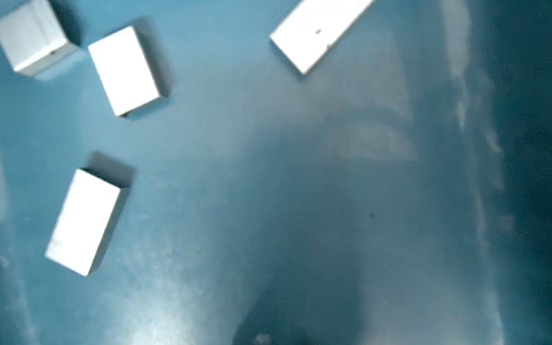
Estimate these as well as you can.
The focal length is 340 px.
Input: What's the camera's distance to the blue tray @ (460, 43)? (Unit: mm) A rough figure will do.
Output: approximately 86 millimeters
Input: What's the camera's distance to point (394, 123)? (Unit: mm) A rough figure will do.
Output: approximately 90 millimeters
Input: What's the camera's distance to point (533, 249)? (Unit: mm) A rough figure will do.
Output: approximately 83 millimeters
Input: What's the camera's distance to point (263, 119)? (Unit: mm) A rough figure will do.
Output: approximately 91 millimeters
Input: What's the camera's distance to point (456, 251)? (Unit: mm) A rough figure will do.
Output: approximately 91 millimeters
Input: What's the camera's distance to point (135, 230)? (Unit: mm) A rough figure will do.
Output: approximately 92 millimeters
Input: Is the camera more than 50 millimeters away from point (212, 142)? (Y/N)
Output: Y
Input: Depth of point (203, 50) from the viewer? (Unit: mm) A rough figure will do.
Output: approximately 89 millimeters
